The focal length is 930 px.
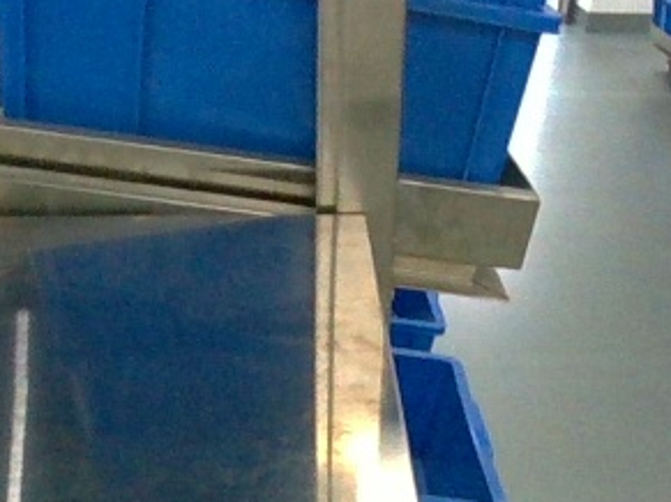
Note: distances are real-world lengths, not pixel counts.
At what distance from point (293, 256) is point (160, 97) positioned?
0.730 ft

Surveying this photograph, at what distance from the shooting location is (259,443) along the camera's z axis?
47.0cm

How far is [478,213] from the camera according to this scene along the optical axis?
82.4cm

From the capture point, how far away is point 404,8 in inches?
27.45

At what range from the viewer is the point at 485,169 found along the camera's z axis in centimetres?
84.6

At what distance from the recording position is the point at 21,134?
2.543 ft

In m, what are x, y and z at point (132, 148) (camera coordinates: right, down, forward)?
(-0.170, -0.084, 0.784)

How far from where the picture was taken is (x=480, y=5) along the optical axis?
782 mm

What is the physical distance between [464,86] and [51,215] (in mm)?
364

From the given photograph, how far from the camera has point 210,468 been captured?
1.467 ft

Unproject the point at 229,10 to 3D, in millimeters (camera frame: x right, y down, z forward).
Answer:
(-88, -196, 788)

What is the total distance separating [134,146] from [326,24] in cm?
19.6

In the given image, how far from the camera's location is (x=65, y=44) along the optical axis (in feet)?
2.631

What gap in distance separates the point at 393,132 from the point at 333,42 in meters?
0.082

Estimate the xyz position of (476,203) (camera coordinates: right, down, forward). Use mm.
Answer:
(121, -39, 822)

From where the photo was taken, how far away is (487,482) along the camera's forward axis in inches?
42.49
